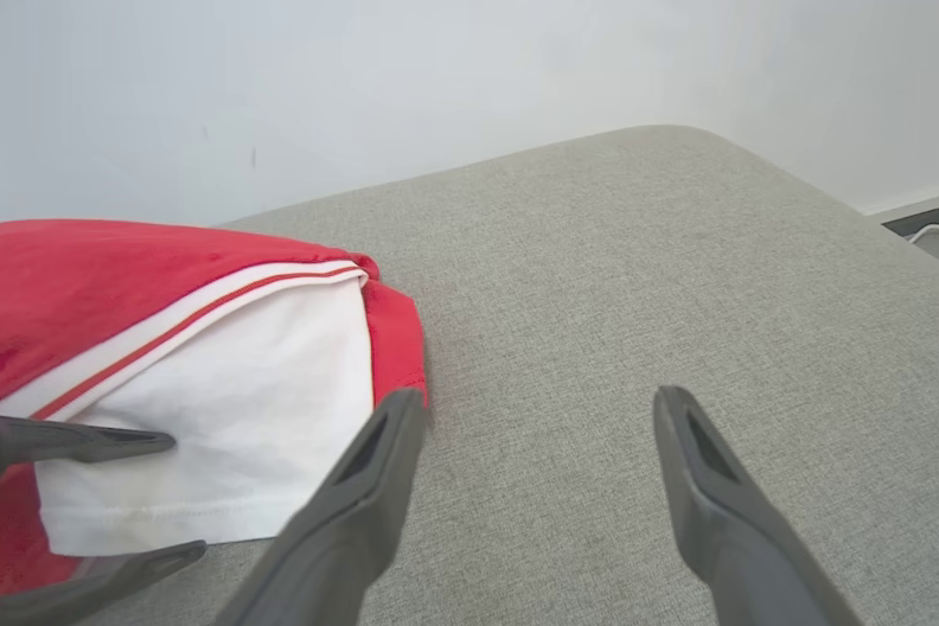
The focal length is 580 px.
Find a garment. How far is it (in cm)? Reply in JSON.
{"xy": [228, 339], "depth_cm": 23.2}
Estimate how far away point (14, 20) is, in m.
0.454
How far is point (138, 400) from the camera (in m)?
0.217
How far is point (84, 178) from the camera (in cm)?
53.5
